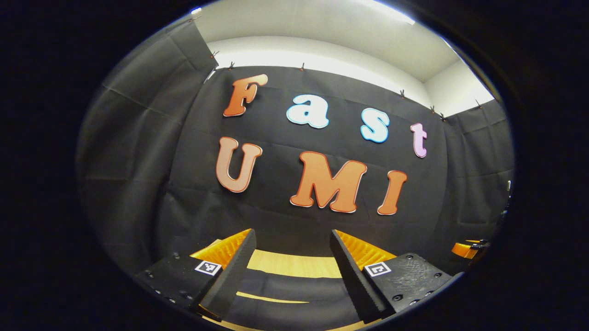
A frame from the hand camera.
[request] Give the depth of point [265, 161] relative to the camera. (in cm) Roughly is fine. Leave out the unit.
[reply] 70
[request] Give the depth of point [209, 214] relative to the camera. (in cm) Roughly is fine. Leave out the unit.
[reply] 72
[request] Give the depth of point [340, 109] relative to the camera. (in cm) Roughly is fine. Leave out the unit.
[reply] 71
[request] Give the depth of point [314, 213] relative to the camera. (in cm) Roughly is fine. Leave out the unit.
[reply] 70
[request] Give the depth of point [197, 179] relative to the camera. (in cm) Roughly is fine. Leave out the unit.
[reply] 70
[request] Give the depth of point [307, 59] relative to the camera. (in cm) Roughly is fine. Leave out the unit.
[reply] 75
